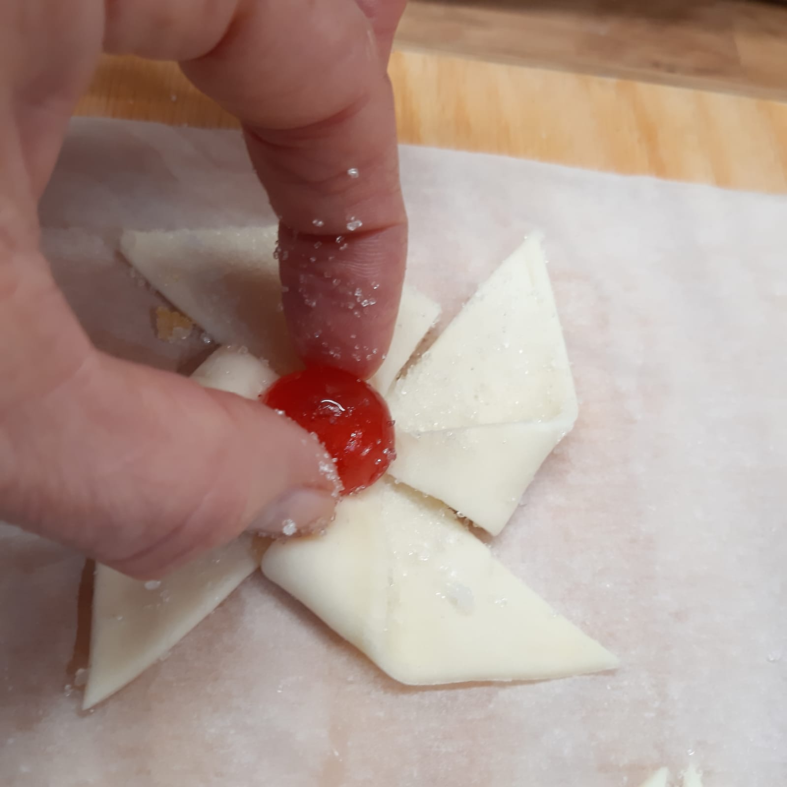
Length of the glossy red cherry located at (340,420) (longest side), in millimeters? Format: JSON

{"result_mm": 21}

